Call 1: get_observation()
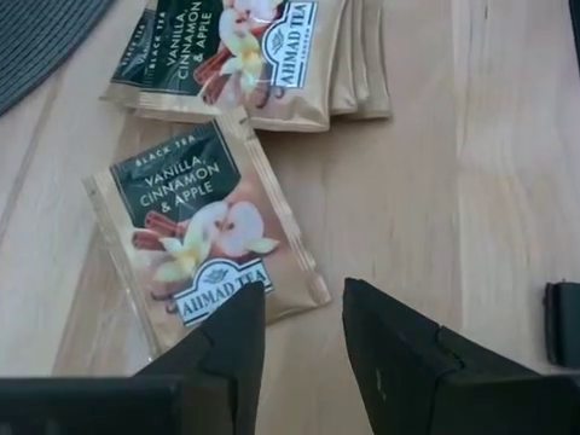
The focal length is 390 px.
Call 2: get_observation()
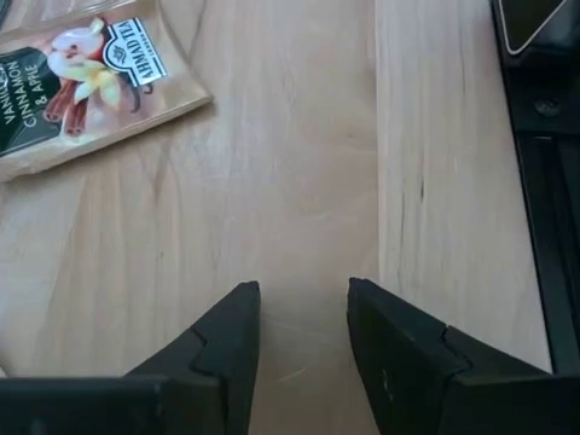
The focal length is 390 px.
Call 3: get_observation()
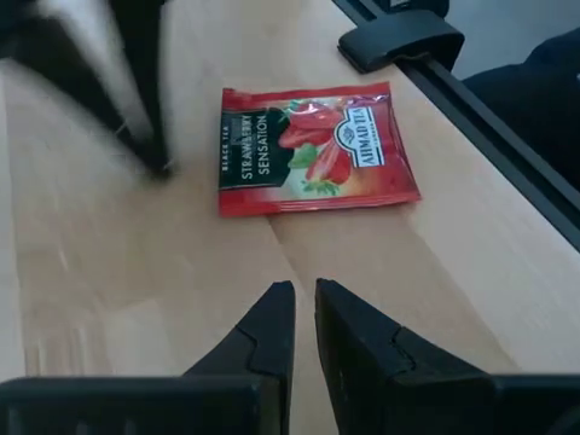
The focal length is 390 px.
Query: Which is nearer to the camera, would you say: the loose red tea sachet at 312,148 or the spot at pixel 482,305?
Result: The spot at pixel 482,305.
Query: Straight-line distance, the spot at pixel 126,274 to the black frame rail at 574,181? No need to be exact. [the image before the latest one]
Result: It comes to 0.14 meters.
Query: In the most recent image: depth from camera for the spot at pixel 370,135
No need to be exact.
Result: Maybe 0.17 meters.
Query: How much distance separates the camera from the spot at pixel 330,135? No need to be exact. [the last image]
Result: 0.17 meters.
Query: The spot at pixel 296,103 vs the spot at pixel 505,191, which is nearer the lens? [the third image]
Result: Pretty sure it's the spot at pixel 505,191.
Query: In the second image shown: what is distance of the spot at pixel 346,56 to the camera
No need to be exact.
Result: Estimated at 0.15 meters.
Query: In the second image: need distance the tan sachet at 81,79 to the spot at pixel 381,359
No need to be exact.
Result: Around 0.13 meters.
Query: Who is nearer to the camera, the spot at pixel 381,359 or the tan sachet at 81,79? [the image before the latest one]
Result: The spot at pixel 381,359 is nearer.
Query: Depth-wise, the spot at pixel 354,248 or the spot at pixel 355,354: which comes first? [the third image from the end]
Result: The spot at pixel 355,354, by the look of it.
